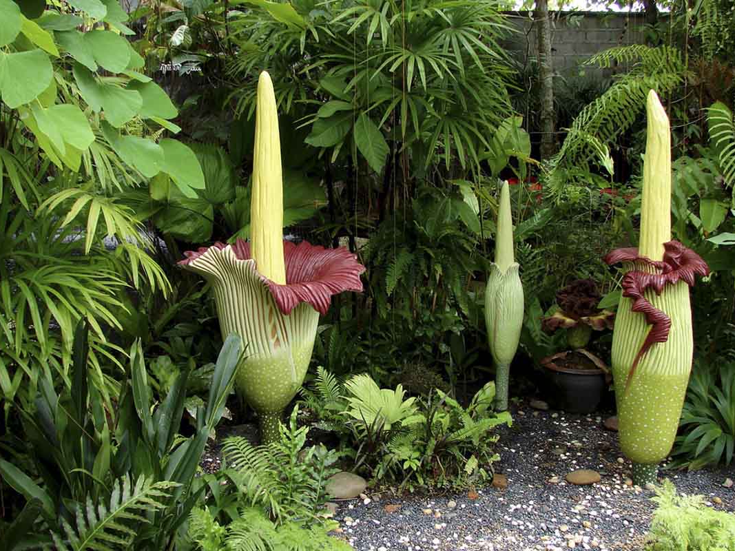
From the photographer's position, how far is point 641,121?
203 inches

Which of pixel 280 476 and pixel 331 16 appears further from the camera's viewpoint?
pixel 331 16

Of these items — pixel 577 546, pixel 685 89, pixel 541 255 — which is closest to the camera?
pixel 577 546

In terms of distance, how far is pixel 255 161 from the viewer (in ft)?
6.67

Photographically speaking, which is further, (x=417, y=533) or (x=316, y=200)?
(x=316, y=200)

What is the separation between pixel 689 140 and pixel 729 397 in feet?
5.32

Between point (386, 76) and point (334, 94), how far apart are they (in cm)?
22

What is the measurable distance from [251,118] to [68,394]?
1.46 m

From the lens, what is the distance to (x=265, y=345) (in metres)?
2.08

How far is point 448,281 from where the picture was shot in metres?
2.77

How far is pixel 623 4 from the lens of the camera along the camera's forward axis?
215 inches

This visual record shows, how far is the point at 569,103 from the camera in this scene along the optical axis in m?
6.03

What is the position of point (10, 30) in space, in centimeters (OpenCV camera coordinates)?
(-45, -31, 88)

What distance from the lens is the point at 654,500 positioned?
1847 mm

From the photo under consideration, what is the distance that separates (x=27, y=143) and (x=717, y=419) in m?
2.42

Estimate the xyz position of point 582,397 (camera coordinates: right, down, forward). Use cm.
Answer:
(85, 48, 273)

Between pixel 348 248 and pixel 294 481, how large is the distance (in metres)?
1.21

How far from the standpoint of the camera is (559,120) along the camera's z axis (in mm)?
6016

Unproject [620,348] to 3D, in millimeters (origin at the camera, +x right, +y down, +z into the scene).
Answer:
(793, 230, 2164)

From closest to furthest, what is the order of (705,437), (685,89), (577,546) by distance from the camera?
(577,546) → (705,437) → (685,89)

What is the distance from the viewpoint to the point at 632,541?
6.36 feet

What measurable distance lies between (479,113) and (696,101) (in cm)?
98
